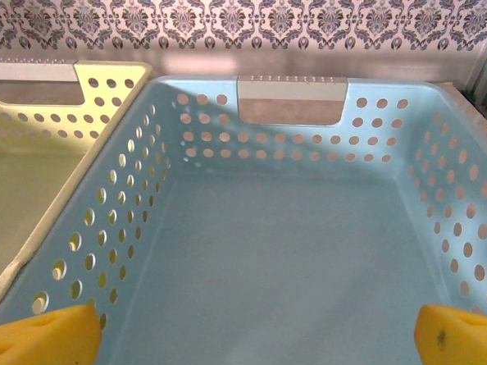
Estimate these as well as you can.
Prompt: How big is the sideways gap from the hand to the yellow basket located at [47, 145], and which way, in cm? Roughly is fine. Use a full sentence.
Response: The arm's lateral step to align the jaws with the yellow basket located at [47, 145] is 19 cm left.

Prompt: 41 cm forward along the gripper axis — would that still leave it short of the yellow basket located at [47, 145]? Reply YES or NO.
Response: NO

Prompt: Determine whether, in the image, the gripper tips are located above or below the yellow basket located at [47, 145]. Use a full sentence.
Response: In the image, the gripper tips are below the yellow basket located at [47, 145].

